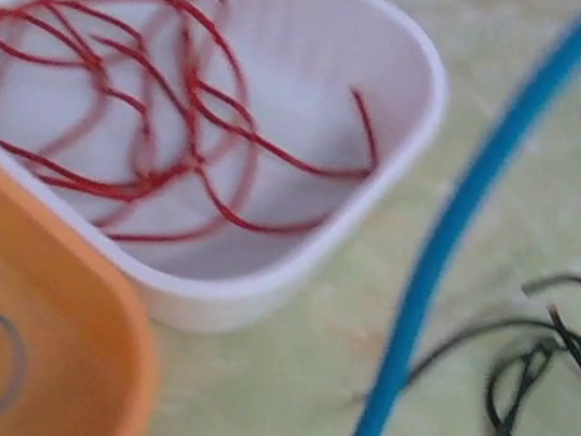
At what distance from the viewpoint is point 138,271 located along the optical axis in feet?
0.761

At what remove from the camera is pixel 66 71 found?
350mm

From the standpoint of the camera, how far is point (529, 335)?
0.311 metres

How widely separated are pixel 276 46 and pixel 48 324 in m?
0.175

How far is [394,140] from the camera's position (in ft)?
1.075

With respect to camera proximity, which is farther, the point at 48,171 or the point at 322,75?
the point at 322,75

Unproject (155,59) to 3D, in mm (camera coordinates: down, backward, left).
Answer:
(-78, -361, 68)

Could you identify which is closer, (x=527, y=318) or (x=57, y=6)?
(x=527, y=318)

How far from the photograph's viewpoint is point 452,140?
1.187ft

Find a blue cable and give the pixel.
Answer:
(454, 209)

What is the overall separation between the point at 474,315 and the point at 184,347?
0.126 metres

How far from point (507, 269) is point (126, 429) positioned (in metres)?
0.195

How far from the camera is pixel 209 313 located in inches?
9.88

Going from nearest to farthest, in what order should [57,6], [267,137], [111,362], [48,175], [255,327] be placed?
1. [111,362]
2. [255,327]
3. [48,175]
4. [267,137]
5. [57,6]

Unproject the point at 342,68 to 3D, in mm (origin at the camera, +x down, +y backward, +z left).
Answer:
(-68, -342, -23)

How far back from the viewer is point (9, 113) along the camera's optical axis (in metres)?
0.333

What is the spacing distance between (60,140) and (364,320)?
0.525 feet

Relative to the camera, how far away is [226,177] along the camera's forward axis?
32.9 centimetres
